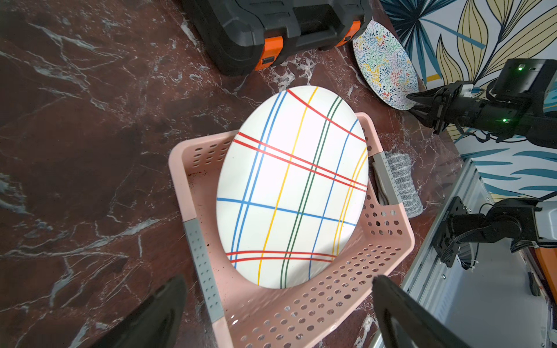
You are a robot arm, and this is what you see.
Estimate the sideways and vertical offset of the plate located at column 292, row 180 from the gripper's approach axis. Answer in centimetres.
1.9 right, 3.4 down
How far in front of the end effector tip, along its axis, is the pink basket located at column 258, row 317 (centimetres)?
7.8
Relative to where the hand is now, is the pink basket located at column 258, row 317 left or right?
left
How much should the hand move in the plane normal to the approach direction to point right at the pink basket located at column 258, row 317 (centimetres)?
2.4 left, 16.9 down
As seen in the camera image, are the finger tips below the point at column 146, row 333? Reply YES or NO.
NO
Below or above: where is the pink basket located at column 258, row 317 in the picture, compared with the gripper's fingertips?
below
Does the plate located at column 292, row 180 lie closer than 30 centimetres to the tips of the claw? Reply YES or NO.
YES
